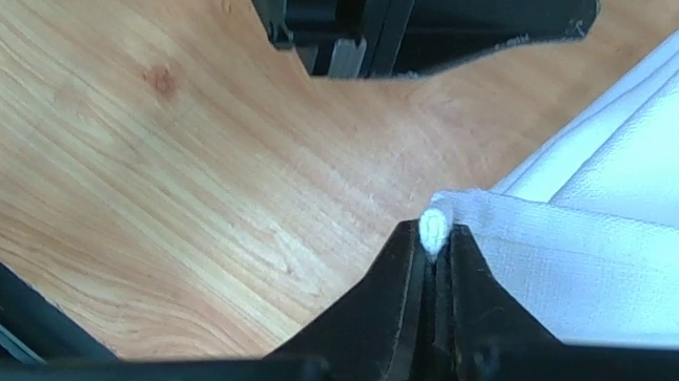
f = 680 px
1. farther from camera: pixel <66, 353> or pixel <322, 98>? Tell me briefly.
It would be pixel <66, 353>.
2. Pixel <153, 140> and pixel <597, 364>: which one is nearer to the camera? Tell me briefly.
Pixel <597, 364>, by the look of it.
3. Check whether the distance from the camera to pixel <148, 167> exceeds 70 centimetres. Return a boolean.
false
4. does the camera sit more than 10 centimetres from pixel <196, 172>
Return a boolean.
true
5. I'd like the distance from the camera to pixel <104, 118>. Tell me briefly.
Somewhere near 31.9 centimetres.
